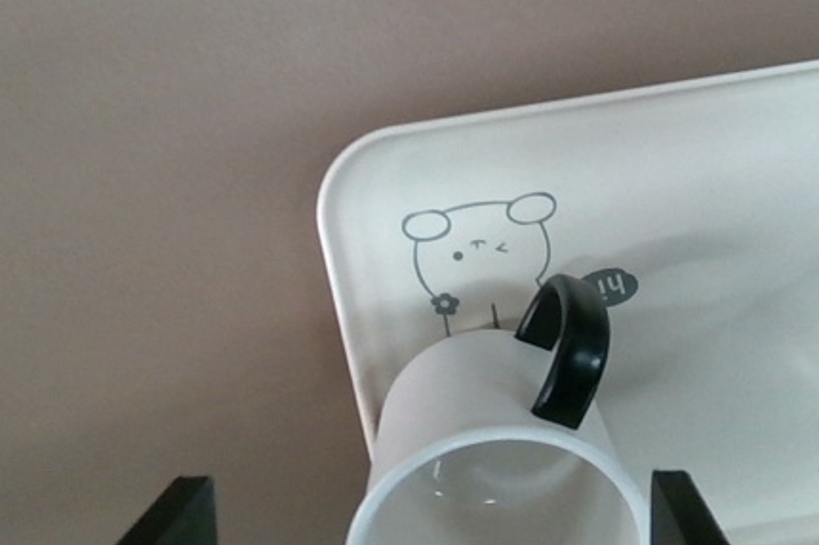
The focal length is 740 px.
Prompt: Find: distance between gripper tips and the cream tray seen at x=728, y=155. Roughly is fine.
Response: The distance separating the cream tray seen at x=728, y=155 from the fingertips is 18 centimeters.

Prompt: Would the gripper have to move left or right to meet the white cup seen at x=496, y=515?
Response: Horizontally, the white cup seen at x=496, y=515 is offset from the gripper to the right.

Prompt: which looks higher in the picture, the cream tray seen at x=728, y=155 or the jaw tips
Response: The cream tray seen at x=728, y=155 is higher in the picture.

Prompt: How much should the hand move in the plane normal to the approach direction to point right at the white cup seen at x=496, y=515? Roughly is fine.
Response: In the end effector's frame, pointing the fingers straight at the white cup seen at x=496, y=515 calls for a shift of 2 centimeters to the right and 8 centimeters down.

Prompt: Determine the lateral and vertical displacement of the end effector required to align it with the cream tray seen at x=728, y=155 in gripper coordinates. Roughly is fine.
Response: To line the gripper up with the cream tray seen at x=728, y=155 in its own frame, it should move 10 centimeters to the right and 7 centimeters up.

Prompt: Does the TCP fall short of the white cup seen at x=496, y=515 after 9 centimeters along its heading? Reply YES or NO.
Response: YES

